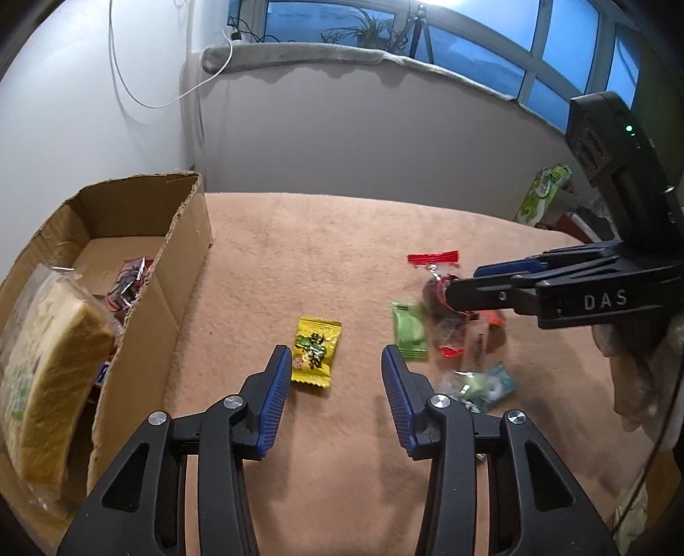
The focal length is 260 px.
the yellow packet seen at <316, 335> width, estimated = 24 mm.
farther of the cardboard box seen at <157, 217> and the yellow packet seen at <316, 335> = The cardboard box.
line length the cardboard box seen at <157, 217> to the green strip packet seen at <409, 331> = 228 mm.
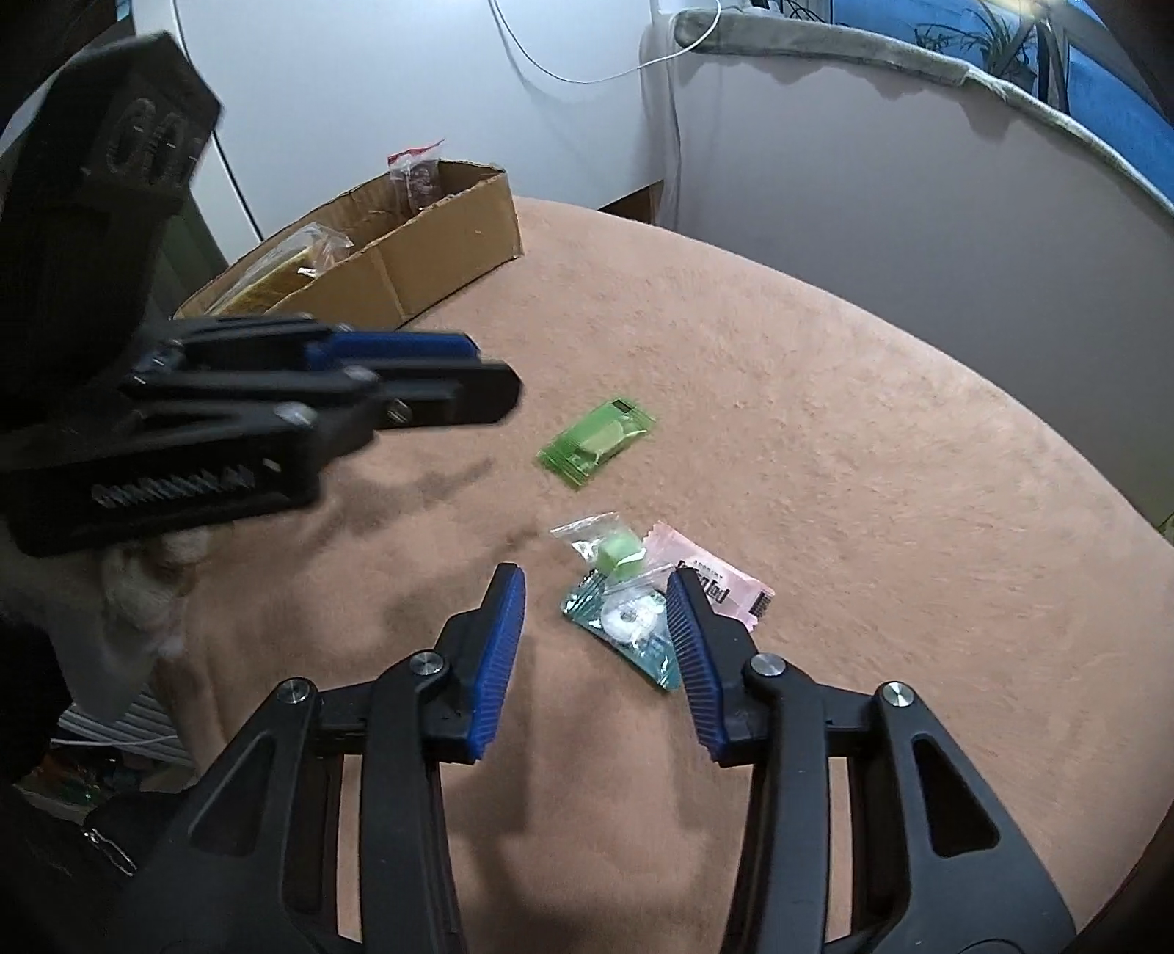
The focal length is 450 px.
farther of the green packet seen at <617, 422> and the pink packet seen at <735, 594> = The green packet.
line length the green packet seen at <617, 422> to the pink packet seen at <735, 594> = 86 mm.
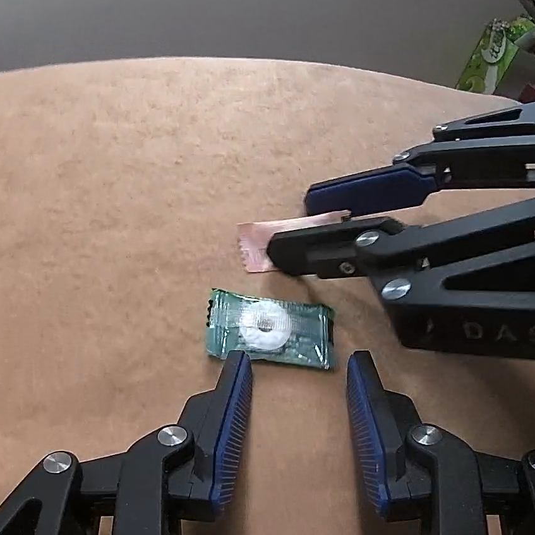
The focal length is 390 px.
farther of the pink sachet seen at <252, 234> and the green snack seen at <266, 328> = The pink sachet.
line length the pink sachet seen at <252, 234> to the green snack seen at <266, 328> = 45 mm.
